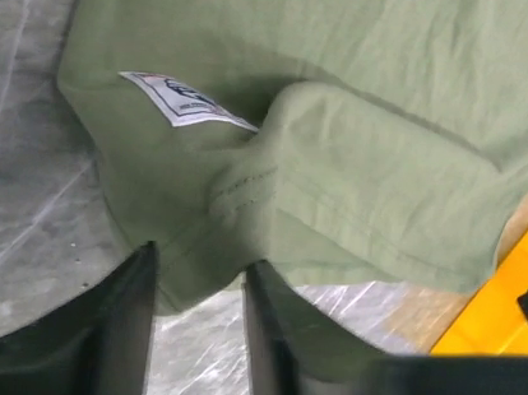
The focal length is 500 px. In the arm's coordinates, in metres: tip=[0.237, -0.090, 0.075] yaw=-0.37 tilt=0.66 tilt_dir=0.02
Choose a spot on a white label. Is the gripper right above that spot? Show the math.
White label: pixel (177, 100)
Spot straight below the gripper: (188, 245)
Offset right in the image: about 0.020 m (measured in the arm's xy plane; from this camera angle, the point appears left of the landing spot)
Offset up in the image: about 0.029 m
Image right, in the arm's axes = (cos(yaw), sin(yaw)) = (cos(-0.37), sin(-0.37)) = (0.932, -0.362)
Image up, in the arm's axes = (-sin(yaw), cos(yaw)) = (0.362, 0.932)
Move = offset right * image right + offset up * image up = 0.020 * (0.932, -0.362) + 0.029 * (0.362, 0.932) = (0.029, 0.020) m
Target = tip + move = (0.237, -0.090) + (0.029, 0.020) = (0.266, -0.070) m
Distance to move = sqrt(0.029^2 + 0.020^2) = 0.035 m
Lined up (within 0.02 m)? 0.035 >= 0.02, so no
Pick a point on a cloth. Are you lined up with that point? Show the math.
Cloth: pixel (416, 45)
Spot straight below the gripper: (188, 245)
Offset right in the image: about 0.177 m
Offset up in the image: about 0.012 m
Image right, in the arm's axes = (cos(yaw), sin(yaw)) = (cos(-0.37), sin(-0.37)) = (0.932, -0.362)
Image up, in the arm's axes = (-sin(yaw), cos(yaw)) = (0.362, 0.932)
Move = offset right * image right + offset up * image up = 0.177 * (0.932, -0.362) + 0.012 * (0.362, 0.932) = (0.169, -0.053) m
Target = tip + move = (0.237, -0.090) + (0.169, -0.053) = (0.406, -0.143) m
Distance to move = sqrt(0.169^2 + (-0.053)^2) = 0.177 m
Lined up (within 0.02 m)? 0.177 >= 0.02, so no
